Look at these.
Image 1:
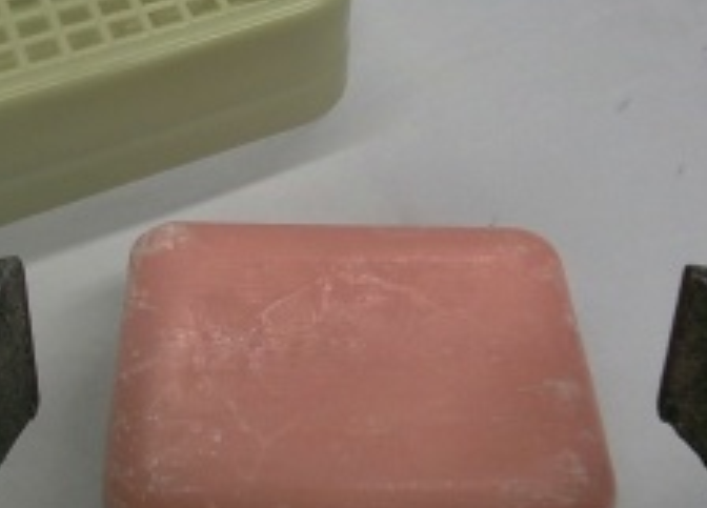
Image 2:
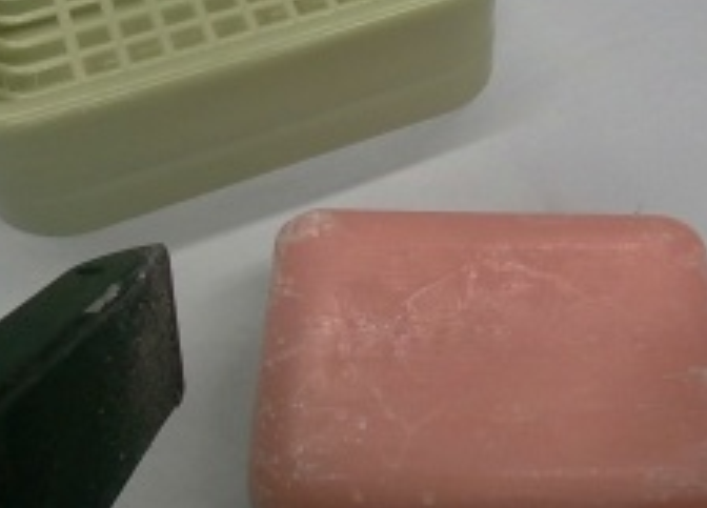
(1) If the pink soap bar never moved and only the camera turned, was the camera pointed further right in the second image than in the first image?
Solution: no
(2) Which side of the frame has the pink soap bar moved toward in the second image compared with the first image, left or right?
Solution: right
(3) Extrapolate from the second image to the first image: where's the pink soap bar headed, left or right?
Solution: left
